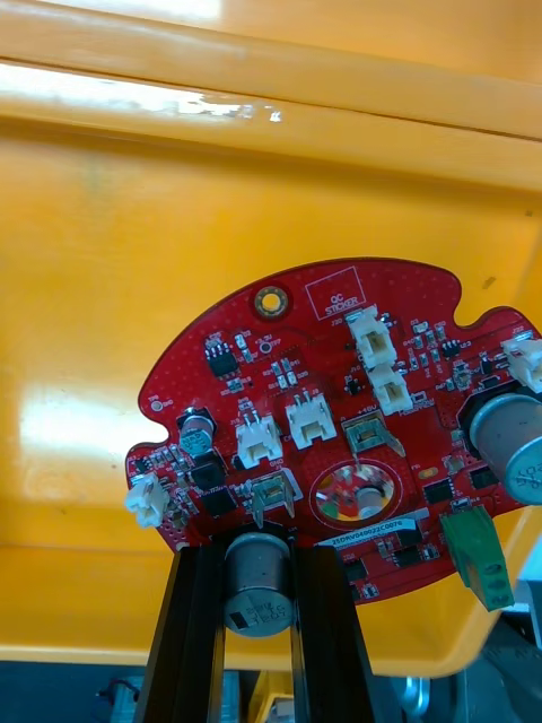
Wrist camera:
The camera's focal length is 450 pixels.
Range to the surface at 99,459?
27.8 cm
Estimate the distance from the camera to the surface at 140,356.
24.7 cm
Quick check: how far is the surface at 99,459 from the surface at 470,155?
25.4 cm
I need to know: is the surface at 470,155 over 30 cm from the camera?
no
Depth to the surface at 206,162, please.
20.5 cm
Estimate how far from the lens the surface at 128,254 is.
22.1 cm
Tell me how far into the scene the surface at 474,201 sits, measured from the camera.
21.5 cm
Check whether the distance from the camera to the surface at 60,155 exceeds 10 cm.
yes
